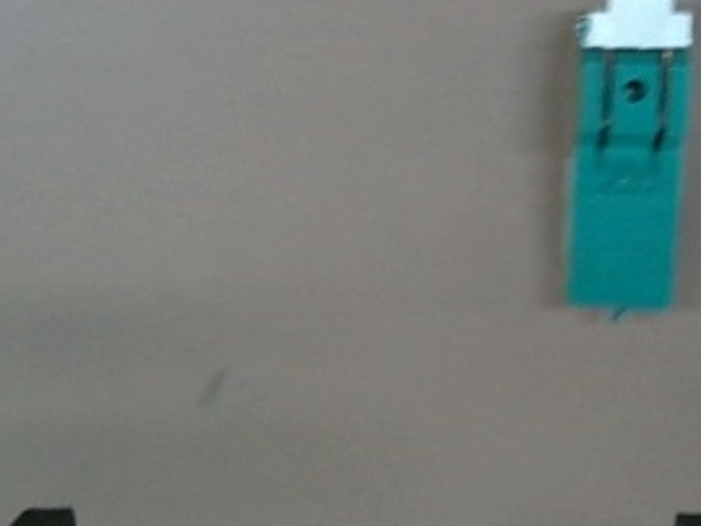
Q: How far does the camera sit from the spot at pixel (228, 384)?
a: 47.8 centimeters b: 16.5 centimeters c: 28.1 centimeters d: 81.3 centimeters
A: a
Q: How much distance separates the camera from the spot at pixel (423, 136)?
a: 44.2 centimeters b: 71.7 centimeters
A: a
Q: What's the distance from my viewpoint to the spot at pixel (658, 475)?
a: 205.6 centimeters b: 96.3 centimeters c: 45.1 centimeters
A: c
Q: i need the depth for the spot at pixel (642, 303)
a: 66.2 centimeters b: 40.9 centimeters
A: b
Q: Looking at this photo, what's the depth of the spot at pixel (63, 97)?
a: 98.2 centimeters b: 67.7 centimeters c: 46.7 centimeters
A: c
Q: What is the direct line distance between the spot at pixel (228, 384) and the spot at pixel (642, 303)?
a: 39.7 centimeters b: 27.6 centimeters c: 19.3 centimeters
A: c
